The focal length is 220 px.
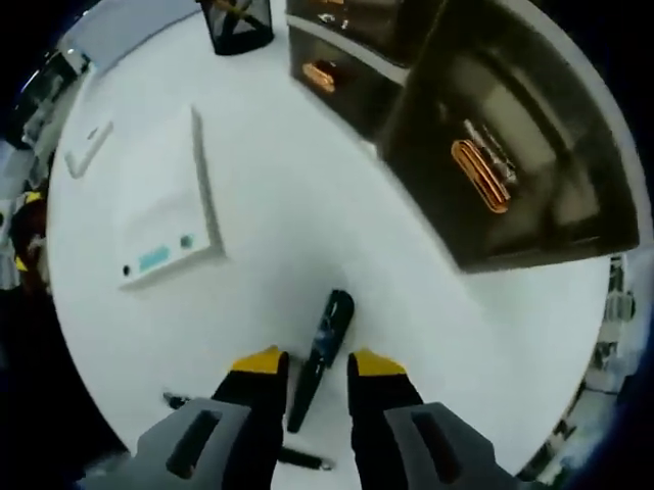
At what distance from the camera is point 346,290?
0.131 metres

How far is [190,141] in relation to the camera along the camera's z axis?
4.97 inches

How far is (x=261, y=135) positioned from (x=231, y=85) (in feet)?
0.286

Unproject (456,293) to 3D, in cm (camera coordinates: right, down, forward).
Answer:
(10.0, 3.0, 13.5)

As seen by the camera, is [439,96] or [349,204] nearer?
[439,96]

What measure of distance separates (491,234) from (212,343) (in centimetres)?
18.2

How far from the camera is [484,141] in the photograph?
2.51 inches

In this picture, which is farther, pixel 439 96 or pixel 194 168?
pixel 194 168

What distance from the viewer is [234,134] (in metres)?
0.141

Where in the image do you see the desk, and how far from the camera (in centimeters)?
(255,225), 13.4 centimeters

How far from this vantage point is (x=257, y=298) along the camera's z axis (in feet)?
0.420

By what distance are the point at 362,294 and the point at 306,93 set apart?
170 millimetres

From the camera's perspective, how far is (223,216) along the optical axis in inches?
5.25

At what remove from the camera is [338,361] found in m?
0.125

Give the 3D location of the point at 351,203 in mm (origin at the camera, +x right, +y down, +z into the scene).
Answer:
(20, -32, 138)

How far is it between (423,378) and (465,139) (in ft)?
0.502

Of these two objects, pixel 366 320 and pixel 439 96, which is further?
pixel 366 320

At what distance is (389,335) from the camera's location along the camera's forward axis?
12.9 cm
